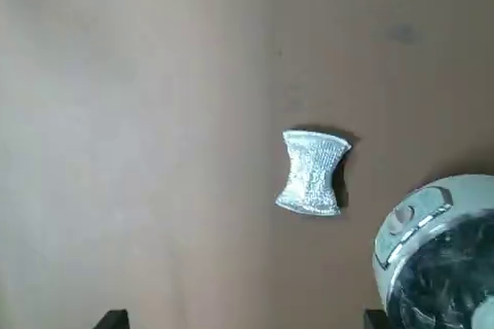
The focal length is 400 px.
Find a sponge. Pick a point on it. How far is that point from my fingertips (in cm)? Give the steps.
Where the fingertips would meet: at (250, 314), depth ≈ 15.6 cm
Sponge: at (312, 173), depth ≈ 55.1 cm
Ahead = object depth - fingertip depth = 55.1 - 15.6 = 39.5 cm
Right of the fingertips ≈ 6.4 cm
Down from the fingertips ≈ -5.6 cm
Total distance = sqrt(ahead^2 + right^2 + down^2) = sqrt(39.5^2 + 6.4^2 + (-5.6)^2) = 40.4 cm
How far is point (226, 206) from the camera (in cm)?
60.1
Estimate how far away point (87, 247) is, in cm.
65.8
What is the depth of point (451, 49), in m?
0.494
